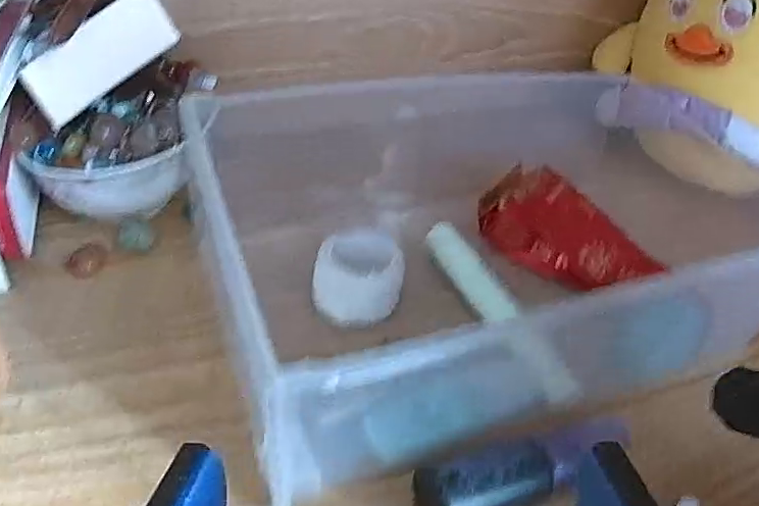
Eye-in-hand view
- Sliding the yellow plush chick straight sideways out of the frame, which way is the shorter trip, right or left?
a. left
b. right
- b.
- After rotating the image 180 degrees, would the yellow plush chick be shown lower than the white tape roll?
a. yes
b. no
- a.
- Sweeping upward from the bottom border of the picture, would the yellow plush chick be reached after the white tape roll?
a. no
b. yes
- b.
- Which way could the yellow plush chick slide in the image and risk hitting the white tape roll, left or right?
a. right
b. left
- b.
